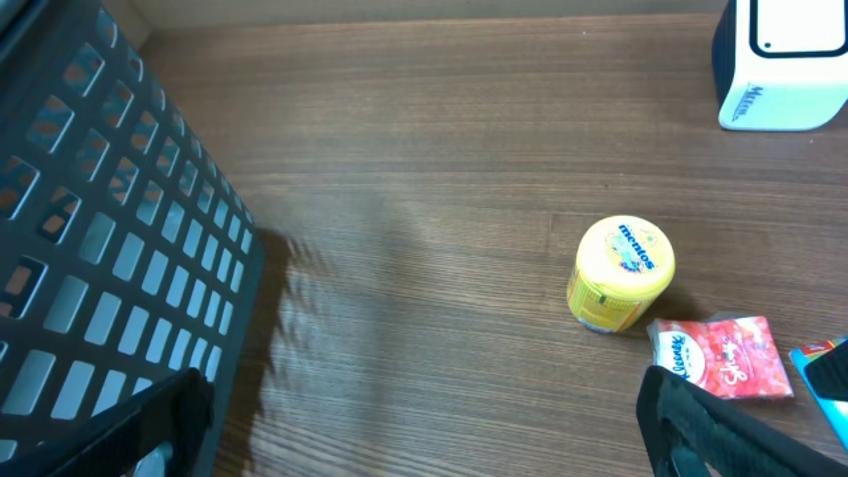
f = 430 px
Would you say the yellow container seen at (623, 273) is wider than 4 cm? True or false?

True.

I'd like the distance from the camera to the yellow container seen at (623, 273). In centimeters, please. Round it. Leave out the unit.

26

